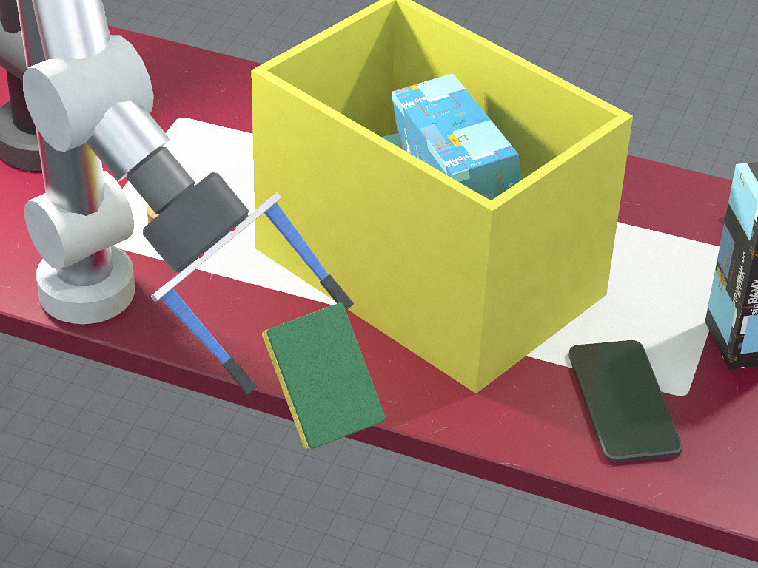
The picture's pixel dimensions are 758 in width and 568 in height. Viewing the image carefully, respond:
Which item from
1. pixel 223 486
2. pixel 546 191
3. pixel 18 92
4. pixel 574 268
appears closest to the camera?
pixel 546 191

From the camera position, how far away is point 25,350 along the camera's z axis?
2.865 meters

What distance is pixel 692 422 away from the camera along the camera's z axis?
1671 mm

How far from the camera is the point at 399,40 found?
182.7 cm

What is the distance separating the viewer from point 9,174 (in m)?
1.927

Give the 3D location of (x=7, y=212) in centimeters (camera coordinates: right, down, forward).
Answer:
(-38.8, -7.5, 187.8)

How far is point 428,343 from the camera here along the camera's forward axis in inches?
67.25

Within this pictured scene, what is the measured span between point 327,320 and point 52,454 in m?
1.335

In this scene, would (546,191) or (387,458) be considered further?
(387,458)

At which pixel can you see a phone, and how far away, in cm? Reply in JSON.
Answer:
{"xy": [625, 401], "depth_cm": 167.7}

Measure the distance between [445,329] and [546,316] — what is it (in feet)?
0.363

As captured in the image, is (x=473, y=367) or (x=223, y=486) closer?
(x=473, y=367)

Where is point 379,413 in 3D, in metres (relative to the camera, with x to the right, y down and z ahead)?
(0.000, 0.106, 1.462)

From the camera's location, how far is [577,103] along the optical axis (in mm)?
1689

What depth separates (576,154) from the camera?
1.614m

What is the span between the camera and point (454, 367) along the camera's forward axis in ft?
5.566

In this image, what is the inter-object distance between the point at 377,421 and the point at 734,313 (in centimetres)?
41.7

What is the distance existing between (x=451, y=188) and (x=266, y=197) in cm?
27.6
